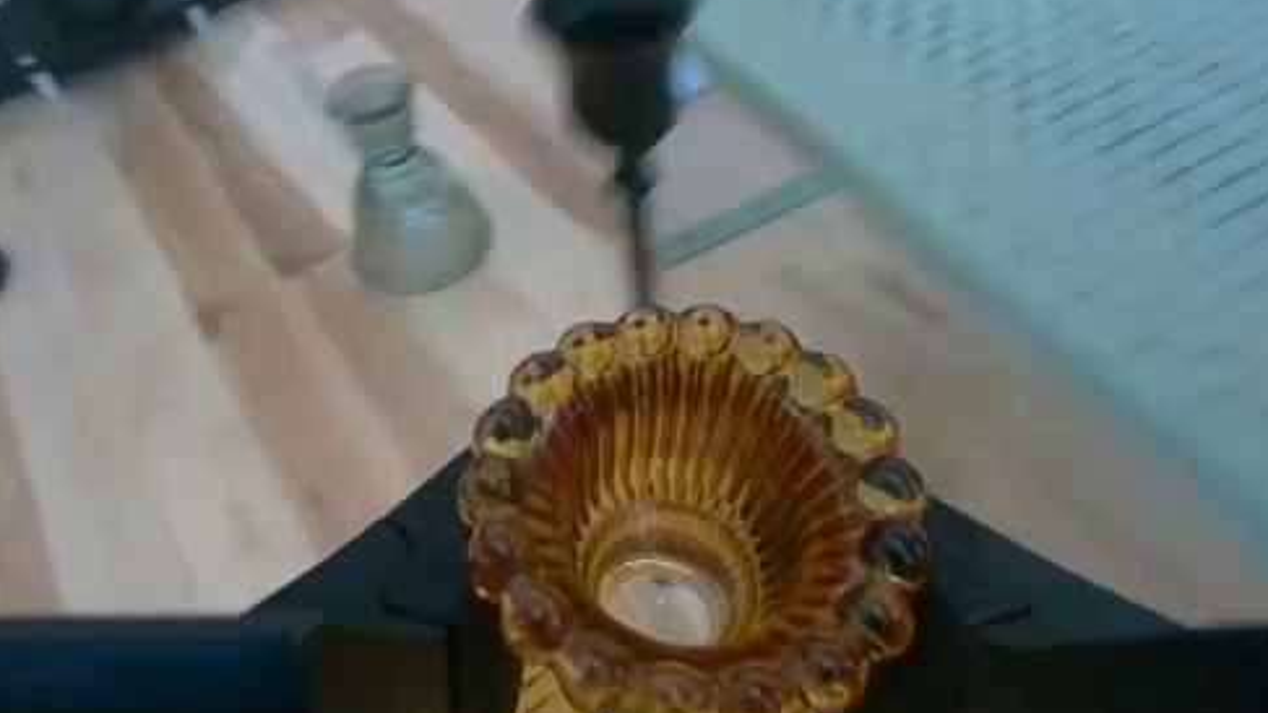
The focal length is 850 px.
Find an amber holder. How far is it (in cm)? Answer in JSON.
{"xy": [691, 480], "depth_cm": 8.2}
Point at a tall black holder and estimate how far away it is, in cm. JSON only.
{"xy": [610, 14], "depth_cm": 16.0}
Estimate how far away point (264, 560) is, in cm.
31.5
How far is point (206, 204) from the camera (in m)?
0.458
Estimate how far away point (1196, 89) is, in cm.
22.1
